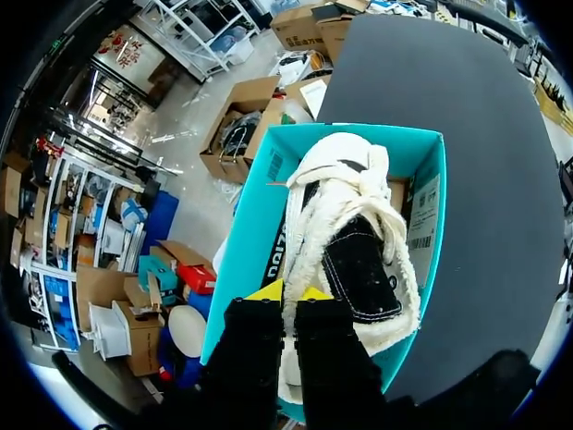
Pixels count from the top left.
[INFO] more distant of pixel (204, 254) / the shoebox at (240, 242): pixel (204, 254)
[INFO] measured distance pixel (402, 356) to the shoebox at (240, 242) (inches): 8.7
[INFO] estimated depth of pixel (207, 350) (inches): 7.9
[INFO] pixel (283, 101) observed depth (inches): 40.4
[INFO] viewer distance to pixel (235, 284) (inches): 9.3
